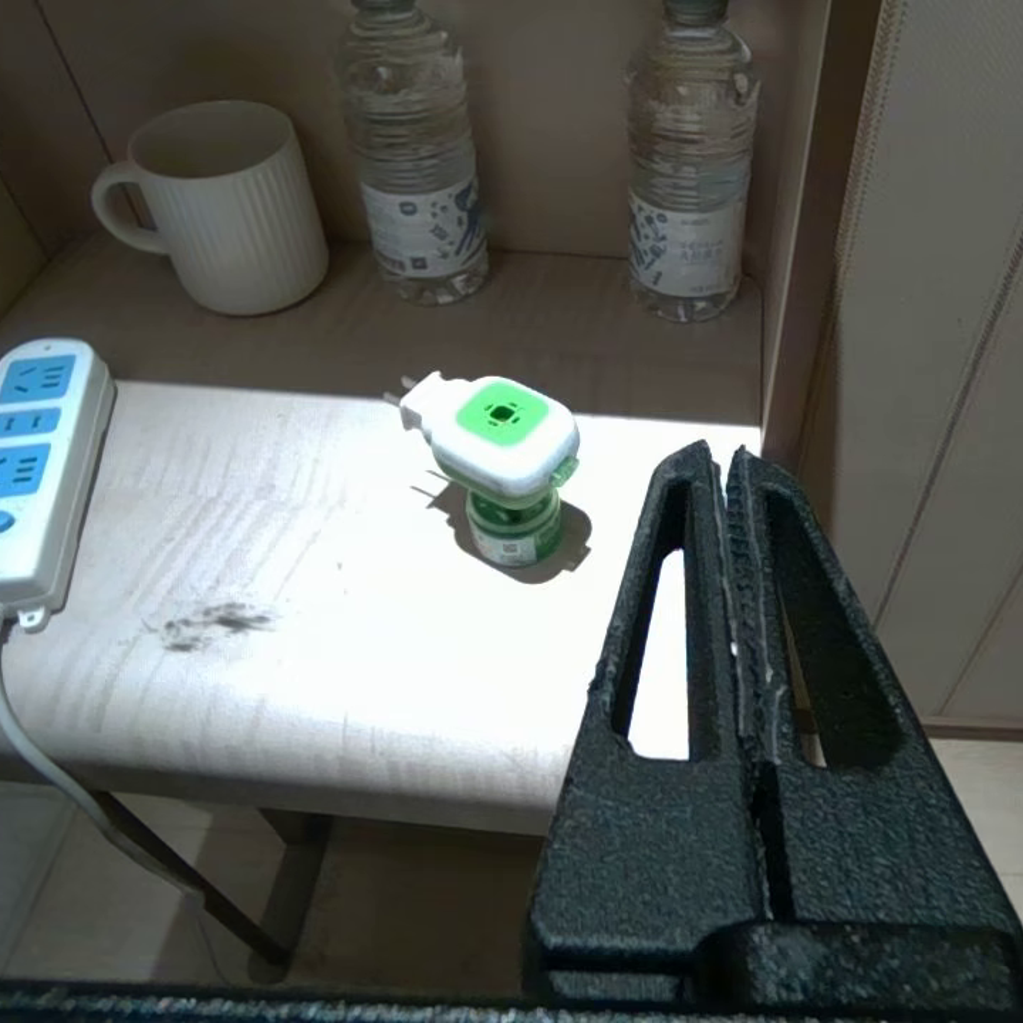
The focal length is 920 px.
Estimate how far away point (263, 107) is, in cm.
50.5
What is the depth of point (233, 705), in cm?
38.3
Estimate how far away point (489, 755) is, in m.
0.366
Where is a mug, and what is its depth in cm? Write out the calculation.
Position in the image: (213, 165)
Edge pixels: (178, 108), (233, 314)
Size in the image = √((233 − 178)² + (314 − 108)²) = 213 px
Physical size ≈ 11.5 cm
Distance from the camera = focal length × physical size ÷ size in the image = 920 × 11.5 ÷ 213 = 49.7 cm
